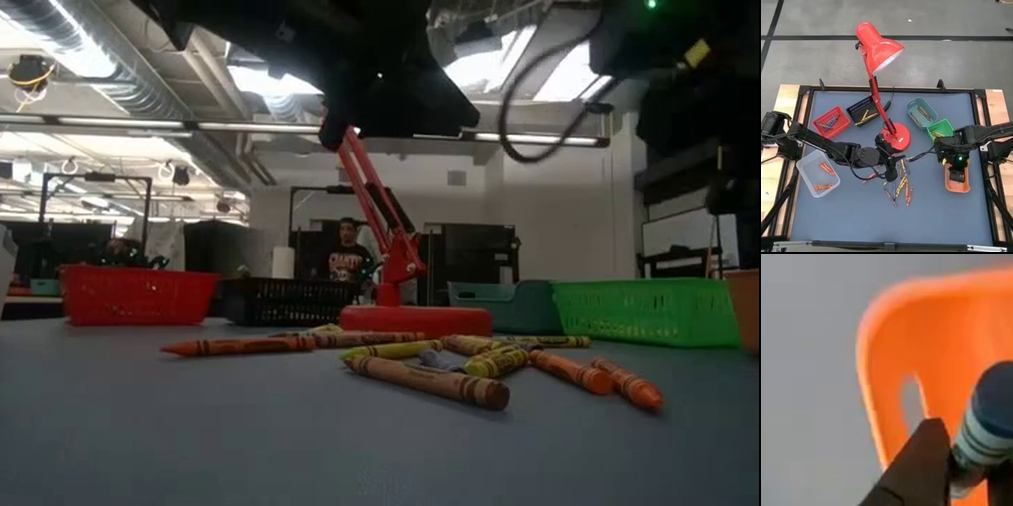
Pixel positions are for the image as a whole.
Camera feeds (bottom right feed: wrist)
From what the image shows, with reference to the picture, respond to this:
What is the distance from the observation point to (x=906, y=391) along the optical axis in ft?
0.582

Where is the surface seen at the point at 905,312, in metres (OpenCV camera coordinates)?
(0.006, -0.020, 0.149)

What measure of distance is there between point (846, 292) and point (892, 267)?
0.093 feet

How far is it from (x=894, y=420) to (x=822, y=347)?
89 mm

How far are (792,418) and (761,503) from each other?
0.282ft

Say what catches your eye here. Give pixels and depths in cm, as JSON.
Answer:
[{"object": "blue crayon", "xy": [1002, 412], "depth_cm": 6.7}]

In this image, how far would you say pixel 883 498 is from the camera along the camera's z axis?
0.073 m

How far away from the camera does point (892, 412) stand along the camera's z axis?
0.549 ft

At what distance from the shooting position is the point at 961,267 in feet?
0.613

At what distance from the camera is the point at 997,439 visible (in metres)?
0.072

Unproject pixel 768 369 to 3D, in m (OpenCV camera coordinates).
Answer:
(-0.061, -0.006, 0.276)

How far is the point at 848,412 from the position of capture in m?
0.257

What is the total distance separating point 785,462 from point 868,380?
6.49 inches

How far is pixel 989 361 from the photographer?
0.645 feet

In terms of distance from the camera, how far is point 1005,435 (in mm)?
69
